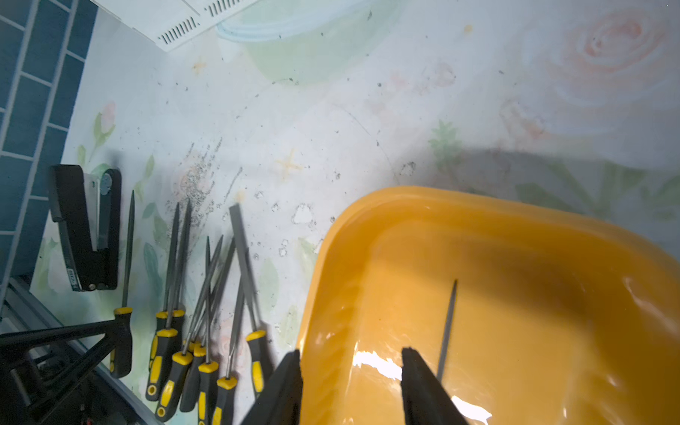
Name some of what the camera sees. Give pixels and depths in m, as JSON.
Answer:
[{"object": "stored file", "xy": [449, 326], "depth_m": 0.171}]

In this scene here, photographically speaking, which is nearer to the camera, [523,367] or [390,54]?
[523,367]

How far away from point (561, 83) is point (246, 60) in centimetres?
28.5

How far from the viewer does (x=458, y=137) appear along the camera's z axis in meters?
0.188

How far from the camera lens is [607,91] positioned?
15.5cm

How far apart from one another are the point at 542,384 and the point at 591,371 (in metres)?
0.026

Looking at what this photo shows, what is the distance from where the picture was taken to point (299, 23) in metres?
0.259

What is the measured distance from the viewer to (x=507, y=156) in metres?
0.174

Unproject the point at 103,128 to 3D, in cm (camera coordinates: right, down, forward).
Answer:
(-35.7, -11.8, 39.0)

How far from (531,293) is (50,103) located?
0.737 m

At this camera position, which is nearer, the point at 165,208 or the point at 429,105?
the point at 429,105

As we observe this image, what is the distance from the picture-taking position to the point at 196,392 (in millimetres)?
249

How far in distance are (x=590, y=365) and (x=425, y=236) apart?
0.367ft

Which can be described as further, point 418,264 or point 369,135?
point 369,135

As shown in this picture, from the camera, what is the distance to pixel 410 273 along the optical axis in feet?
0.611

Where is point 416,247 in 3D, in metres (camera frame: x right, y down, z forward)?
(0.057, 0.024, 0.187)

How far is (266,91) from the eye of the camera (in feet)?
0.878

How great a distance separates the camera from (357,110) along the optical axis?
8.79 inches
